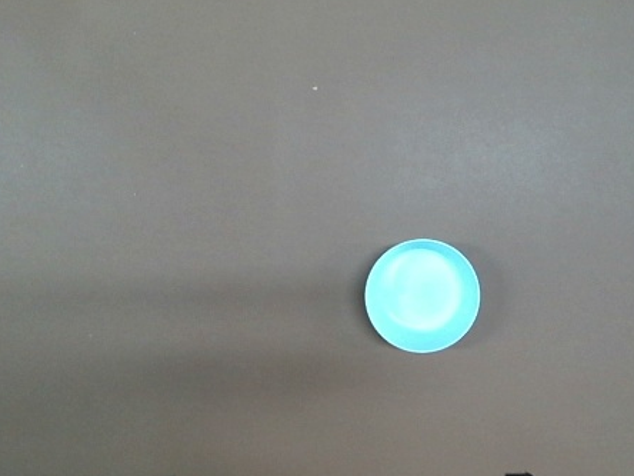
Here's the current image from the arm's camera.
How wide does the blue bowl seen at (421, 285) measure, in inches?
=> roughly 5 inches
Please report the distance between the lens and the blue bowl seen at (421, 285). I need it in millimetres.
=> roughly 612 millimetres
